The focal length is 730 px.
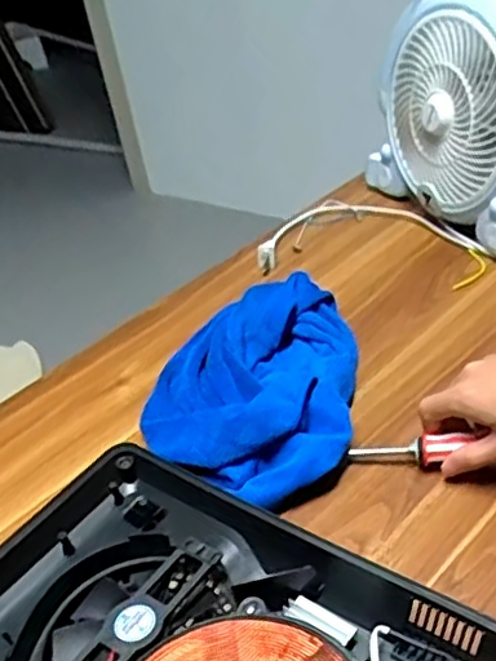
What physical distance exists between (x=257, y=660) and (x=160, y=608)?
0.076 metres

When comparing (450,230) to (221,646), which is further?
(450,230)

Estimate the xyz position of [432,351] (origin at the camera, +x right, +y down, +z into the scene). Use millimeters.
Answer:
(171, 20, 666)

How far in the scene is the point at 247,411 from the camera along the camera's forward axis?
0.551m

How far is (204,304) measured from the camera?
2.608 ft

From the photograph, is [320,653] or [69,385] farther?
[69,385]

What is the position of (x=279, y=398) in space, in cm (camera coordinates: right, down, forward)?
(2.4, 5.3, 55.7)

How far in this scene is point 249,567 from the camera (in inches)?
18.80

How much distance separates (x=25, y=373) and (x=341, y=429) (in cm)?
81.0

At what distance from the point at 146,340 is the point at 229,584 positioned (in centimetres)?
32.8

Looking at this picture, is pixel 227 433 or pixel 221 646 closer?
pixel 221 646

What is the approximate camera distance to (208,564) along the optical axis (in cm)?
46.2

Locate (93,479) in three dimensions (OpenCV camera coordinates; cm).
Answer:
(-11.1, 10.8, 52.8)

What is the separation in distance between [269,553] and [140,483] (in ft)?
0.417

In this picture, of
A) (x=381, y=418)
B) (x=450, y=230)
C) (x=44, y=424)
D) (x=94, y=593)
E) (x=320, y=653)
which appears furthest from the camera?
(x=450, y=230)

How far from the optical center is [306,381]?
1.936 ft

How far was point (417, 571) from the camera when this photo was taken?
0.483 m

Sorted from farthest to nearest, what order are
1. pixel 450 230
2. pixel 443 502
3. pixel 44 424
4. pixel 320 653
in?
pixel 450 230, pixel 44 424, pixel 443 502, pixel 320 653

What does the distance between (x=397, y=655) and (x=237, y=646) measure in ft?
0.327

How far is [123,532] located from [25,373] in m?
0.785

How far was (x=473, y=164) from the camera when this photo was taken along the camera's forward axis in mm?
791

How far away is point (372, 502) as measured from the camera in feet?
1.777

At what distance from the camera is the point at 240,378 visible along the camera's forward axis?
61.2cm
